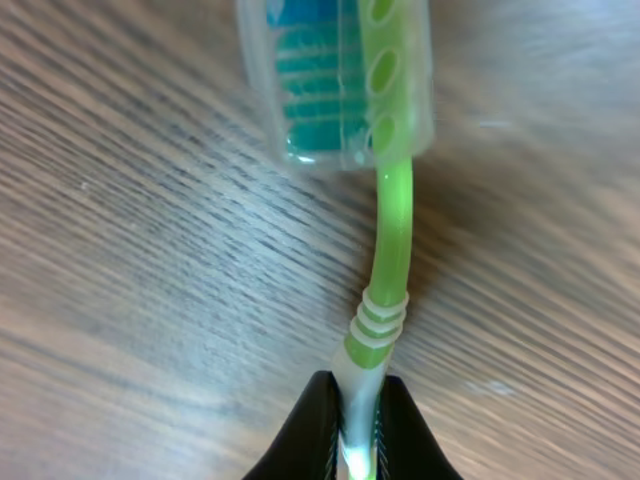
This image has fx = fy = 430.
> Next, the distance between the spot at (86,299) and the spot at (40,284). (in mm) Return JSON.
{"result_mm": 12}
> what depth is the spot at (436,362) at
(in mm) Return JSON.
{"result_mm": 106}
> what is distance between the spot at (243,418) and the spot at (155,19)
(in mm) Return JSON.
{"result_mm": 107}
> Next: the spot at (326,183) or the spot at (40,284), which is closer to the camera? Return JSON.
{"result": "spot at (326,183)"}
